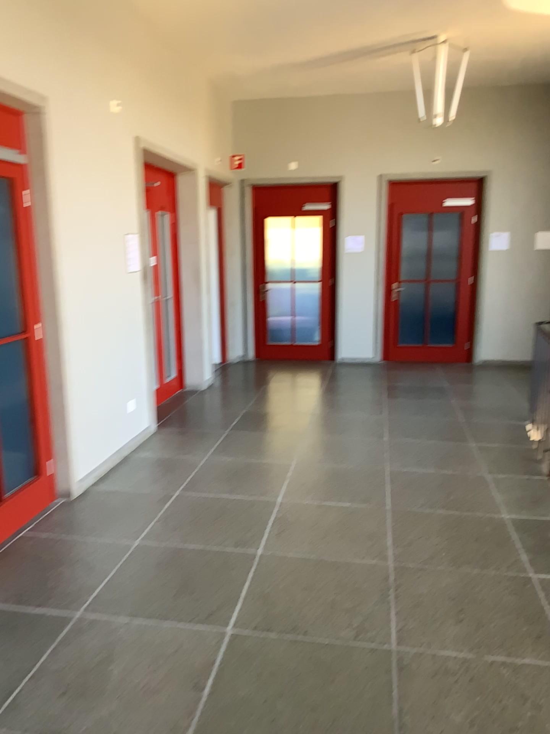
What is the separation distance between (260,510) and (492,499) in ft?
4.83

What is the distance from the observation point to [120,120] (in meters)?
4.58

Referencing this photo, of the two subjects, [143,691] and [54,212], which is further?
[54,212]

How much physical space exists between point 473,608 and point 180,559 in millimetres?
1440

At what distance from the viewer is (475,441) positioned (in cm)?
486

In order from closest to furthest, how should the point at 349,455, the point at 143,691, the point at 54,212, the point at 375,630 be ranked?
the point at 143,691 → the point at 375,630 → the point at 54,212 → the point at 349,455

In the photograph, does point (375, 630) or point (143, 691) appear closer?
point (143, 691)

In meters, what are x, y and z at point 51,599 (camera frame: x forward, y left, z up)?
(2.79, 1.02, -1.10)

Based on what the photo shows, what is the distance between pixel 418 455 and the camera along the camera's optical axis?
460 centimetres

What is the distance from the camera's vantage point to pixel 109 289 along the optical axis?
4.47 metres

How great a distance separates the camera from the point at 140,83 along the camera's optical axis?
4930 mm

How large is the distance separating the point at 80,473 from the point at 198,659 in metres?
1.97

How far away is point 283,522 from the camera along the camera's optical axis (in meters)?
3.56

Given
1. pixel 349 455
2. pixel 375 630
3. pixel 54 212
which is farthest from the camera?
pixel 349 455

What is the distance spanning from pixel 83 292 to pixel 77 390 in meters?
0.66

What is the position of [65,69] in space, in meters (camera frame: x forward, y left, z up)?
(3.78, 1.29, 1.80)

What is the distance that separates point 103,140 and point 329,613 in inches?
135

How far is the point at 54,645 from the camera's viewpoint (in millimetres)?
2477

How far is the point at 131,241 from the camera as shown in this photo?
4918 mm

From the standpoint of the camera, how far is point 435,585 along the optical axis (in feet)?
9.55

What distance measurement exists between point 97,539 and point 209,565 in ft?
2.30

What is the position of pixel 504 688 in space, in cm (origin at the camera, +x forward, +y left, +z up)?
(225, -85, -122)
